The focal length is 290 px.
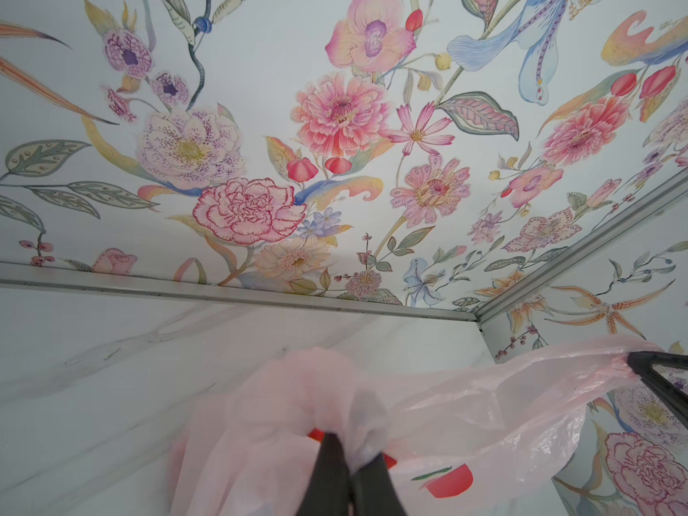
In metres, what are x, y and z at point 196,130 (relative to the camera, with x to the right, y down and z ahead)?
(-0.170, -0.138, 0.337)

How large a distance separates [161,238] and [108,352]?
0.158 meters

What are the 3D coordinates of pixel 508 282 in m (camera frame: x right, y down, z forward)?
(0.468, 0.065, 0.813)

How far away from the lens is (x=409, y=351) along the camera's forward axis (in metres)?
0.661

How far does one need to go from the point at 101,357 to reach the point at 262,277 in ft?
0.831

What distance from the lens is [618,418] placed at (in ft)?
2.055

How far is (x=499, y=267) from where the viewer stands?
0.749m

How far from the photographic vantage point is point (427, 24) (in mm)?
304

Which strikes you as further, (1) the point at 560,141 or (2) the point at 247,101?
(1) the point at 560,141

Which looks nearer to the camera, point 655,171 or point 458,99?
point 458,99

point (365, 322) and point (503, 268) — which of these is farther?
point (503, 268)

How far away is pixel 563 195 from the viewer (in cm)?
57.4

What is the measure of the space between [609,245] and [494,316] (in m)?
0.336

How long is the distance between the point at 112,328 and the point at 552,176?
75.4 centimetres

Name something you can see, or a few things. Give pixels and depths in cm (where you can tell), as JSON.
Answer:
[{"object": "plastic bag", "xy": [477, 402]}, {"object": "back wall", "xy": [343, 133], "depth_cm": 38.2}]

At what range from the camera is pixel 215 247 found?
48.0cm

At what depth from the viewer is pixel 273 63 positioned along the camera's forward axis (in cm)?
30.2

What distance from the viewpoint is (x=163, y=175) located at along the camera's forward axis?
0.369 meters
